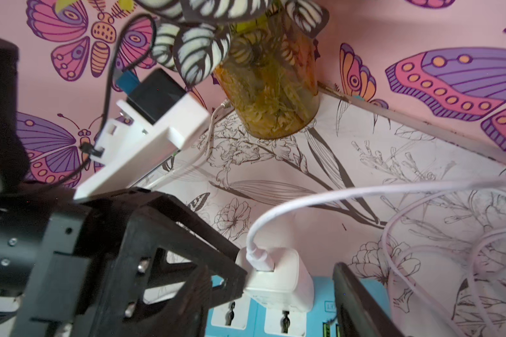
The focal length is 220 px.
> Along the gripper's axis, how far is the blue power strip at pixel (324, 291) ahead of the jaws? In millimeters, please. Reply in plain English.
The forward offset of the blue power strip at pixel (324, 291) from the gripper's fingertips along the gripper's axis is 49mm.
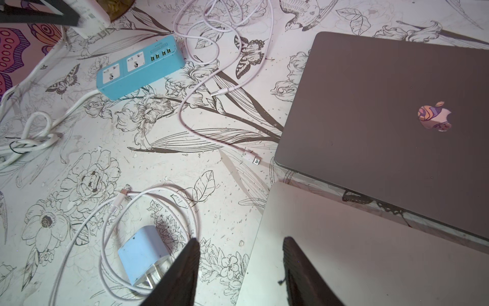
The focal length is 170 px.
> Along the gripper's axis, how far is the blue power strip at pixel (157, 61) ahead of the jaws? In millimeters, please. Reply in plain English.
The forward offset of the blue power strip at pixel (157, 61) from the gripper's fingertips along the gripper's axis is 266mm.
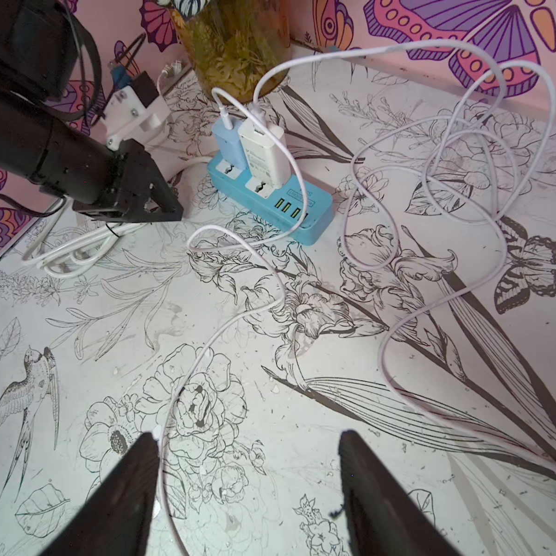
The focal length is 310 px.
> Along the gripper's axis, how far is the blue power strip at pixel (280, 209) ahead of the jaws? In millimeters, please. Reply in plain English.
The forward offset of the blue power strip at pixel (280, 209) from the gripper's fingertips along the gripper's axis is 260mm.
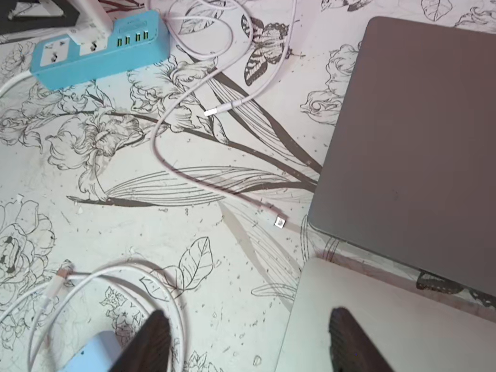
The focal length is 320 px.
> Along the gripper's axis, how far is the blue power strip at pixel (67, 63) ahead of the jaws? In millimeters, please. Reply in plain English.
The forward offset of the blue power strip at pixel (67, 63) from the gripper's fingertips along the gripper's axis is 297mm.
